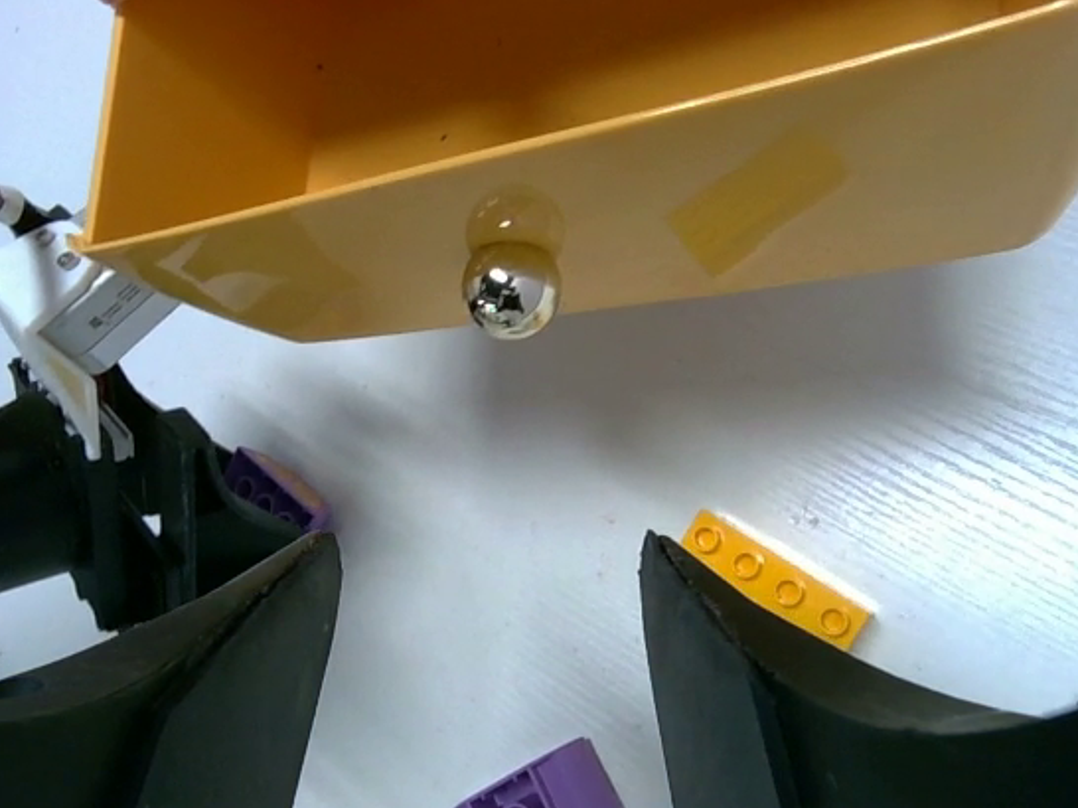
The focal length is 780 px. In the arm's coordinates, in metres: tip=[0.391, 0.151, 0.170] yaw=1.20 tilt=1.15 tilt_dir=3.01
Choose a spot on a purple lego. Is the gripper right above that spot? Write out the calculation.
Purple lego: pixel (557, 801)
Spot straight below the gripper: (701, 590)
Offset right in the picture: about -0.050 m
Offset up in the picture: about -0.074 m
Picture right, in the arm's axes = (cos(yaw), sin(yaw)) = (cos(1.20), sin(1.20)) = (0.362, 0.932)
Picture up, in the arm's axes = (-sin(yaw), cos(yaw)) = (-0.932, 0.362)
Move = offset right * picture right + offset up * picture up = -0.050 * (0.362, 0.932) + (-0.074) * (-0.932, 0.362) = (0.051, -0.073) m
Goal = tip + move = (0.391, 0.151) + (0.051, -0.073) = (0.442, 0.078) m
Distance to move = sqrt(0.051^2 + (-0.073)^2) = 0.089 m
Lined up (within 0.02 m)? 0.089 >= 0.02, so no
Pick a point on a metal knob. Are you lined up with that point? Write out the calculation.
Metal knob: pixel (510, 277)
Spot straight below the gripper: (701, 590)
Offset right in the picture: about -0.001 m
Offset up in the picture: about 0.062 m
Picture right, in the arm's axes = (cos(yaw), sin(yaw)) = (cos(1.20), sin(1.20)) = (0.362, 0.932)
Picture up, in the arm's axes = (-sin(yaw), cos(yaw)) = (-0.932, 0.362)
Move = offset right * picture right + offset up * picture up = -0.001 * (0.362, 0.932) + 0.062 * (-0.932, 0.362) = (-0.058, 0.022) m
Goal = tip + move = (0.391, 0.151) + (-0.058, 0.022) = (0.333, 0.173) m
Distance to move = sqrt((-0.058)^2 + 0.022^2) = 0.062 m
Lined up (within 0.02 m)? 0.062 >= 0.02, so no
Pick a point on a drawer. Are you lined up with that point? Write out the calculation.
Drawer: pixel (334, 159)
Spot straight below the gripper: (701, 590)
Offset right in the picture: about -0.091 m
Offset up in the picture: about 0.141 m
Picture right, in the arm's axes = (cos(yaw), sin(yaw)) = (cos(1.20), sin(1.20)) = (0.362, 0.932)
Picture up, in the arm's axes = (-sin(yaw), cos(yaw)) = (-0.932, 0.362)
Move = offset right * picture right + offset up * picture up = -0.091 * (0.362, 0.932) + 0.141 * (-0.932, 0.362) = (-0.164, -0.034) m
Goal = tip + move = (0.391, 0.151) + (-0.164, -0.034) = (0.227, 0.117) m
Distance to move = sqrt((-0.164)^2 + (-0.034)^2) = 0.167 m
Lined up (within 0.02 m)? 0.167 >= 0.02, so no
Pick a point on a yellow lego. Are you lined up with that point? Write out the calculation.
Yellow lego: pixel (778, 583)
Spot straight below the gripper: (701, 590)
Offset right in the picture: about 0.031 m
Offset up in the picture: about 0.000 m
Picture right, in the arm's axes = (cos(yaw), sin(yaw)) = (cos(1.20), sin(1.20)) = (0.362, 0.932)
Picture up, in the arm's axes = (-sin(yaw), cos(yaw)) = (-0.932, 0.362)
Move = offset right * picture right + offset up * picture up = 0.031 * (0.362, 0.932) + 0.000 * (-0.932, 0.362) = (0.011, 0.029) m
Goal = tip + move = (0.391, 0.151) + (0.011, 0.029) = (0.402, 0.180) m
Distance to move = sqrt(0.011^2 + 0.029^2) = 0.031 m
Lined up (within 0.02 m)? 0.031 >= 0.02, so no
